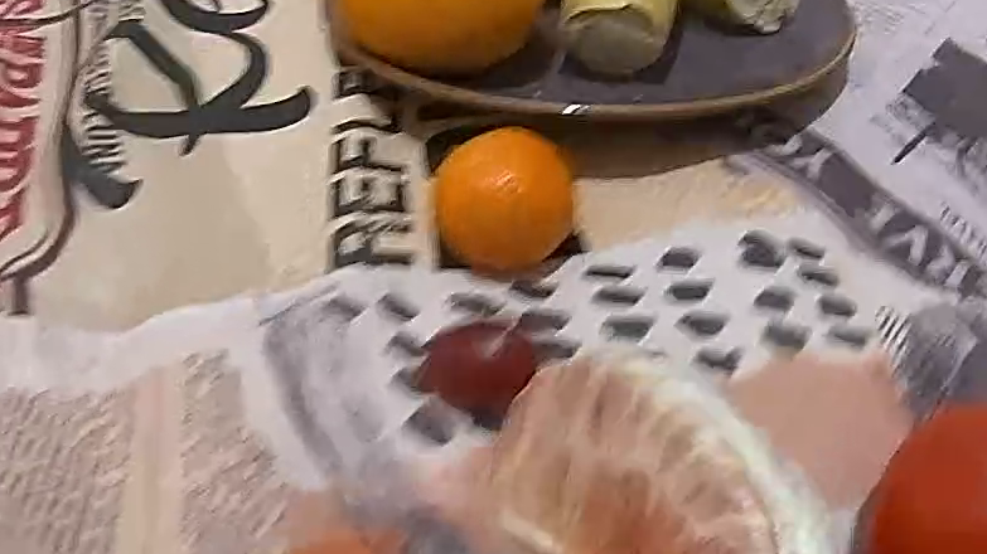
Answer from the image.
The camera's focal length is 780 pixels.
Which object has the smaller footprint in reality, the small orange at (507, 183) or the peeled citrus segment at (627, 472)? The small orange.
Left or right: which way does the small orange at (507, 183) travel to reach the dark round plate at (710, 68) in this shot? Right.
To be placed on the dark round plate at (710, 68), does the small orange at (507, 183) have to go down or up in the frame? Up.
Which way does the dark round plate at (710, 68) need to move relative to the camera to reach the peeled citrus segment at (627, 472), farther or closer? Closer.
If the peeled citrus segment at (627, 472) were slid to the small orange at (507, 183), which way would it move in the image, down or up? Up.
